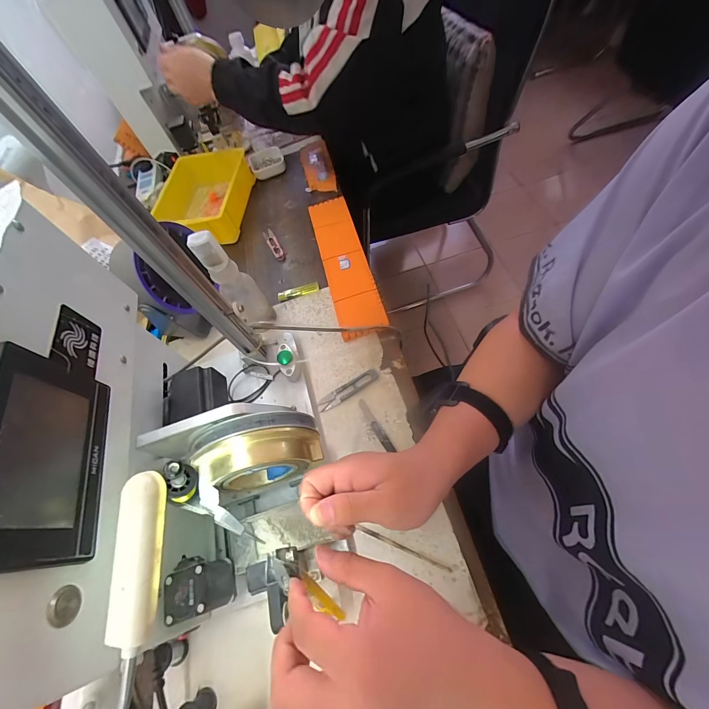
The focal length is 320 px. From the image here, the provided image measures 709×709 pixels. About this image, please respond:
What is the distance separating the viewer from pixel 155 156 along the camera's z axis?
2.532 feet

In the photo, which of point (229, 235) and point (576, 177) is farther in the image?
point (576, 177)

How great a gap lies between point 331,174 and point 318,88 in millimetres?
199

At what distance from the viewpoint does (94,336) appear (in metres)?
0.291

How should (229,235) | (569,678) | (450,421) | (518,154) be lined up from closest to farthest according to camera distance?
(569,678) → (450,421) → (229,235) → (518,154)

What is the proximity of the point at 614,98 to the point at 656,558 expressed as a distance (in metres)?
1.703

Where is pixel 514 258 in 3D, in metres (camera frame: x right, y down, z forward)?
(0.658, -0.396, 1.307)

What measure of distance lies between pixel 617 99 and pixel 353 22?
4.445 ft

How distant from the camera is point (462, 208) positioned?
0.994 meters

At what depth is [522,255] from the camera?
1307 mm

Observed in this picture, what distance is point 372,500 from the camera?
259 mm

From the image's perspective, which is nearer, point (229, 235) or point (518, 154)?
point (229, 235)

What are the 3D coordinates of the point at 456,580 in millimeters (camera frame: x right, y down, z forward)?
(116, 257, 361)

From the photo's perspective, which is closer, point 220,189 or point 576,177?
point 220,189

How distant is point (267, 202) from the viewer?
725 mm

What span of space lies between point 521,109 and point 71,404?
155.4 cm

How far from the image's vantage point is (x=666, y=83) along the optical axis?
1192mm

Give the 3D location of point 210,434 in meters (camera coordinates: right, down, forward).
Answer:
(-0.125, 0.069, 0.275)

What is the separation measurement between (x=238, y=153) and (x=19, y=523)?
2.596 ft

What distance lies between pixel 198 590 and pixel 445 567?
10.42 inches

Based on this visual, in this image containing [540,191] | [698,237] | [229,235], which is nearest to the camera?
[698,237]

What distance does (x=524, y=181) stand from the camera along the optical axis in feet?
4.555

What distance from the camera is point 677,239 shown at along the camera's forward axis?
195 millimetres
